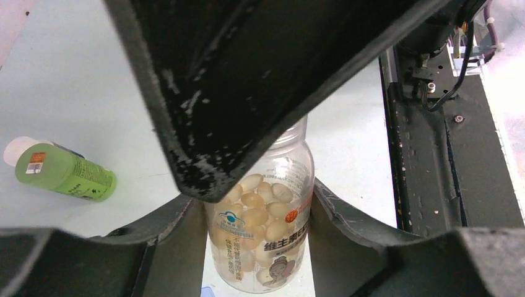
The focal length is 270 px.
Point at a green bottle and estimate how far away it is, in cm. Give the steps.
Pixel: (62, 172)
Opposite edges: (60, 193), (72, 152)
Span in the image = √((72 - 60)² + (193 - 152)²) = 43 px
Actual span ≈ 5.0 cm
Depth = focal length · actual span / span in the image = 270 · 5.0 / 43 = 31.4 cm
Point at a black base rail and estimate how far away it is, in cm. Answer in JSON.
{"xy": [433, 161], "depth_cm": 33.4}
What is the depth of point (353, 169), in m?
0.349
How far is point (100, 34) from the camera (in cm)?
51.6
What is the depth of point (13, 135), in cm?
45.4
